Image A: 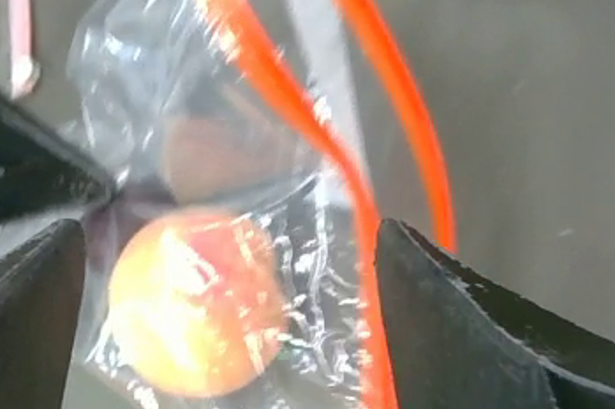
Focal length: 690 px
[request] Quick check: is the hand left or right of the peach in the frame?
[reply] Right
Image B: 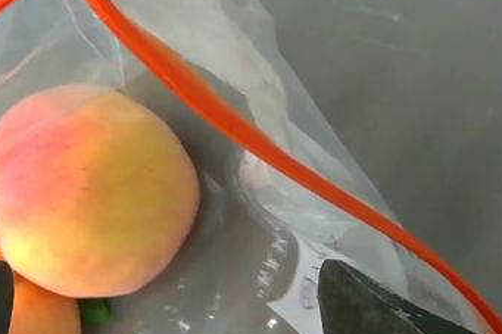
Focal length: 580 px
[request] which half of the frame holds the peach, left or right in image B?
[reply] Left
